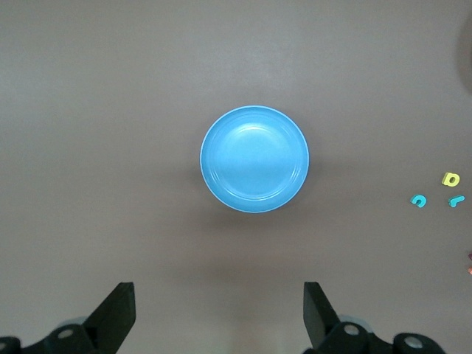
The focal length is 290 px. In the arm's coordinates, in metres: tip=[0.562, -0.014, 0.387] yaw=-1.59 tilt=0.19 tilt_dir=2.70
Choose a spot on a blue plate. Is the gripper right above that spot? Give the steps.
Blue plate: pixel (254, 149)
Spot straight below the gripper: (249, 159)
Offset right in the image ≈ 0.011 m
Offset up in the image ≈ 0.019 m
Image right, in the arm's axes = (cos(yaw), sin(yaw)) = (cos(-1.59), sin(-1.59)) = (-0.019, -1.000)
Image up, in the arm's axes = (-sin(yaw), cos(yaw)) = (1.000, -0.019)
Move = offset right × image right + offset up × image up = 0.011 × (-0.019, -1.000) + 0.019 × (1.000, -0.019) = (0.019, -0.011) m
Goal = tip + move = (0.562, -0.014) + (0.019, -0.011) = (0.581, -0.025) m
Distance to move = √(0.019² + (-0.011)²) = 0.022 m
Lined up (within 0.02 m)? 0.022 ≥ 0.02, so no
